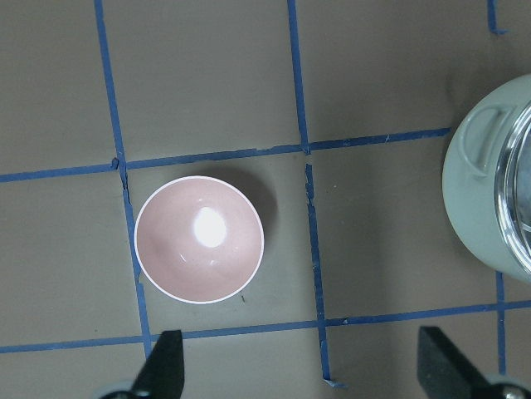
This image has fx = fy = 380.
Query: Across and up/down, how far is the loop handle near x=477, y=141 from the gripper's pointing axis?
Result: Right by 8.2 inches and up by 3.7 inches
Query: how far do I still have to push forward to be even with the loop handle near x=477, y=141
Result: About 9.9 inches
